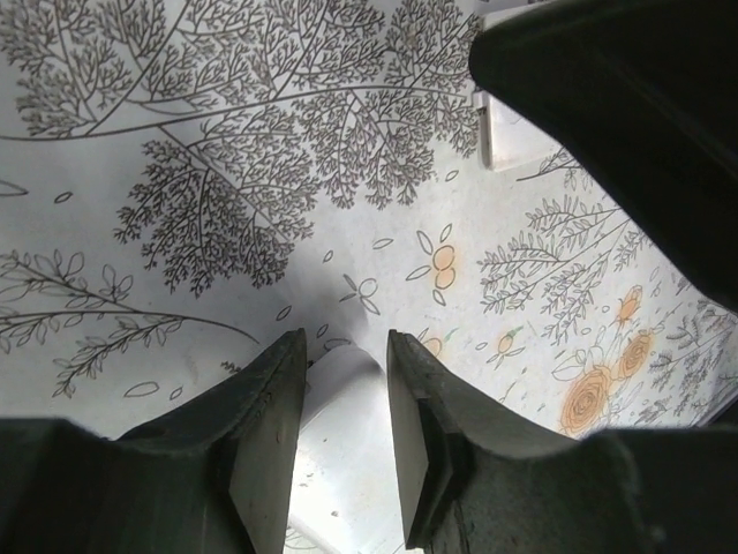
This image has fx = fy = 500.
Operator: how far away is pixel column 611, row 341 from the camera in this shot
Measure in cm. Just the number.
Robot: 25.9
Operator: please estimate depth for pixel column 42, row 30
Measure in cm. Just the number.
Robot: 9.5
Operator: How much distance separates the camera from pixel column 211, row 206? Measure in cm. Just the number.
Robot: 12.4
Operator: Am I right that pixel column 88, row 394 is closer to the camera than pixel column 573, row 449, or not?
Robot: nope
Operator: What's the distance from my viewpoint to pixel column 404, row 110? Measure in cm. Just the number.
Robot: 14.7
Operator: So how far is pixel column 573, row 449 from pixel column 611, row 341? Measure in cm. Just the number.
Robot: 25.0
Operator: If I drew a straight line from pixel column 88, row 394 to pixel column 404, row 110, how long would it be? Measure in cm. Just the number.
Robot: 11.6
Operator: Depth to pixel column 693, row 404, please. Measure in cm. Just the number.
Robot: 35.2
